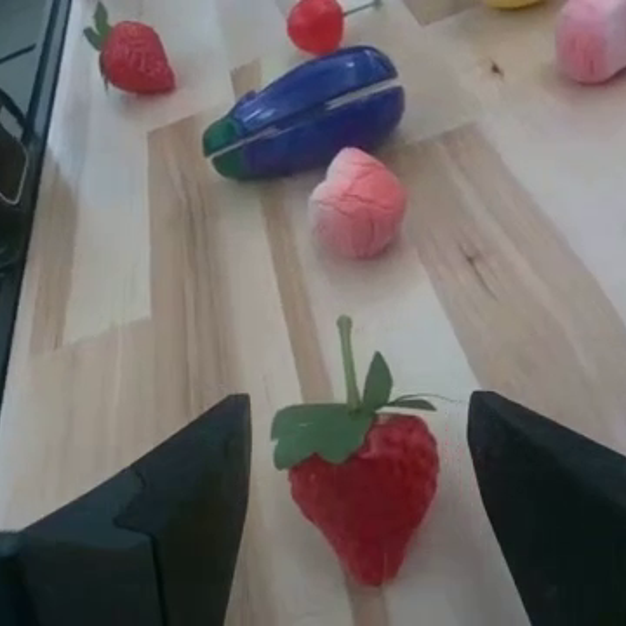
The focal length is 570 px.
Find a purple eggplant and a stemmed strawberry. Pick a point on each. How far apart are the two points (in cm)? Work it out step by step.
Purple eggplant: pixel (310, 112), depth ≈ 18.8 cm
Stemmed strawberry: pixel (359, 473), depth ≈ 10.7 cm
Difference across the image ≈ 9.8 cm
Depth difference = 18.8 - 10.7 = 8.1 cm
Total distance = sqrt(difference across the image^2 + depth difference^2) = sqrt(9.8^2 + 8.1^2) = 12.7 cm
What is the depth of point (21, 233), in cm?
23.0
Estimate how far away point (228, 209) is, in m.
0.207
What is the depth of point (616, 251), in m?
0.151
